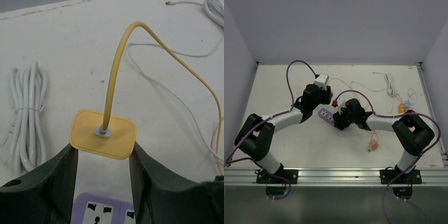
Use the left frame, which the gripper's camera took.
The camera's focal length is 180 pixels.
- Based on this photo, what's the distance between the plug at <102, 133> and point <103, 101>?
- around 19.4 cm
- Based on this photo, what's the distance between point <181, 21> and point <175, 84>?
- around 17.1 cm
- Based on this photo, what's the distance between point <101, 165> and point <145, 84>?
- around 16.2 cm
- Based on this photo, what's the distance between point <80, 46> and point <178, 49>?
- around 19.8 cm
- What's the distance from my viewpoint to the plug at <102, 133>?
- around 11.5 cm
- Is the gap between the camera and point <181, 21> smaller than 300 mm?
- no
